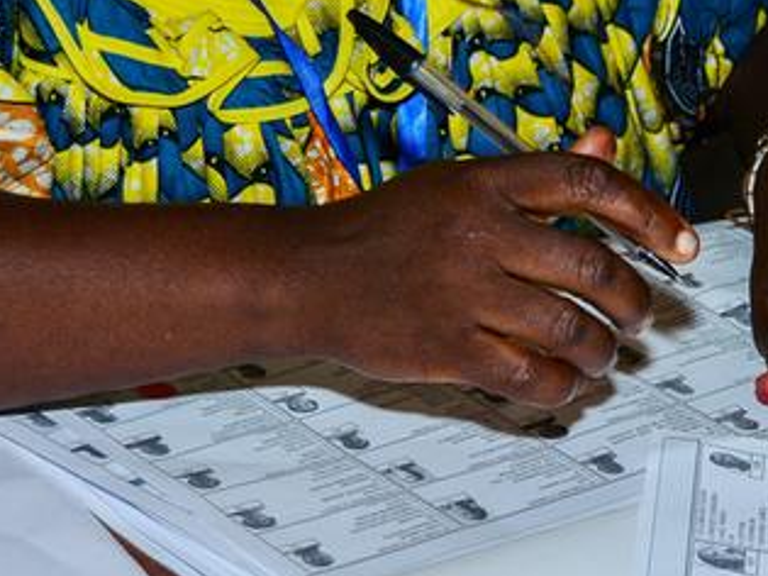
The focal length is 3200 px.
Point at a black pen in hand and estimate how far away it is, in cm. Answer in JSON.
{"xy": [476, 118], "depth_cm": 101.2}
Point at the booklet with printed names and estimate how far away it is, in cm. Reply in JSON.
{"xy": [405, 457], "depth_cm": 94.2}
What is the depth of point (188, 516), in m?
0.901
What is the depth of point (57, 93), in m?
1.075
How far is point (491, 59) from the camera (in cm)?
116.5
